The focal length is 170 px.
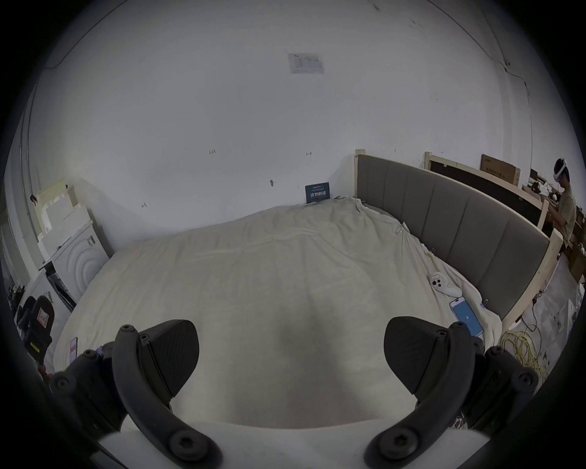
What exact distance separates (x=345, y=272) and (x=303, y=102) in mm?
1014

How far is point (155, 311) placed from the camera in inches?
18.61

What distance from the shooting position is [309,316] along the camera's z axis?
17.93 inches

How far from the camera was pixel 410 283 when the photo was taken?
1.533ft

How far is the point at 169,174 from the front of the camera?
91.6 centimetres

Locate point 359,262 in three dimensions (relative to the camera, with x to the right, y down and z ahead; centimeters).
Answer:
(23.8, 10.0, 59.2)

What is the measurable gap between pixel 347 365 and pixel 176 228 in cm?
131.3

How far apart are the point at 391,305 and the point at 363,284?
11.6 cm

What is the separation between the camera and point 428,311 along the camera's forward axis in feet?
1.231

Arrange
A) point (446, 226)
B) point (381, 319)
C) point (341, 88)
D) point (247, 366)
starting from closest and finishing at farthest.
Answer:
point (247, 366)
point (381, 319)
point (446, 226)
point (341, 88)

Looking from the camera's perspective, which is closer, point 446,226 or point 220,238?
point 446,226

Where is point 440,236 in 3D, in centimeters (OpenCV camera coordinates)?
(55.1, 0.6, 49.5)

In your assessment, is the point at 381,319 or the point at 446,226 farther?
the point at 446,226

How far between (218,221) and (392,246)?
1075 mm

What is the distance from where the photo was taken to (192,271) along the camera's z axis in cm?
66.8

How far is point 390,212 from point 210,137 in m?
1.124

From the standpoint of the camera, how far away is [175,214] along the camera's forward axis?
105.2cm

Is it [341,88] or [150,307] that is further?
[341,88]

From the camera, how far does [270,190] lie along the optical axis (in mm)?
1130

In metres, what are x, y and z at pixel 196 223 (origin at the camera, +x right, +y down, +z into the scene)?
(-0.695, -0.083, 1.119)

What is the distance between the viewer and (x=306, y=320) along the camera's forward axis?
44.4 centimetres

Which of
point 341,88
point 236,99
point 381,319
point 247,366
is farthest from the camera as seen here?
point 341,88

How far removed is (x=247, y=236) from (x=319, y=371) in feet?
2.296
